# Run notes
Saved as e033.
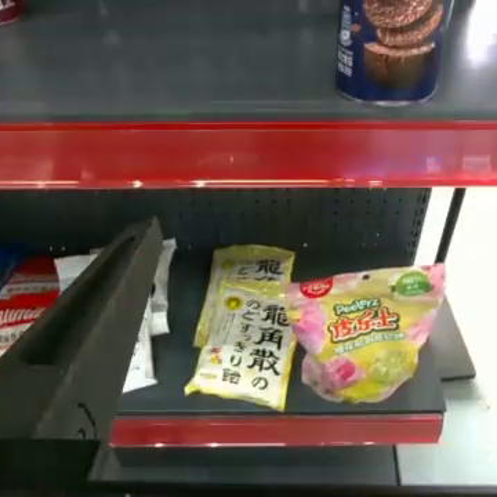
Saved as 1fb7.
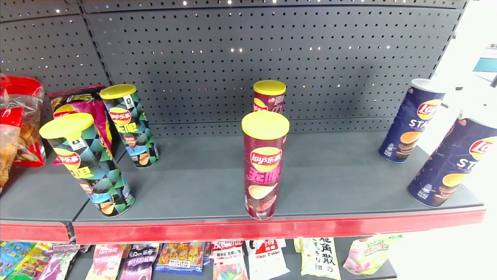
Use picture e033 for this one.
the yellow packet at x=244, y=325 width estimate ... 12 cm
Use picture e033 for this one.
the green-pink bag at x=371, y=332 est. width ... 16 cm
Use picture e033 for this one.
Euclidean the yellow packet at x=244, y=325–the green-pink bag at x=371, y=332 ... 20 cm
